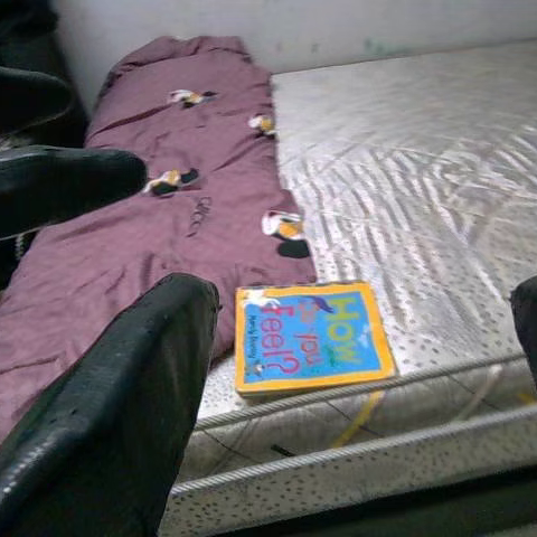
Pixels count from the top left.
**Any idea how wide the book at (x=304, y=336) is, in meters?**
0.185 meters.

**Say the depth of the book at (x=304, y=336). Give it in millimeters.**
567 millimeters.

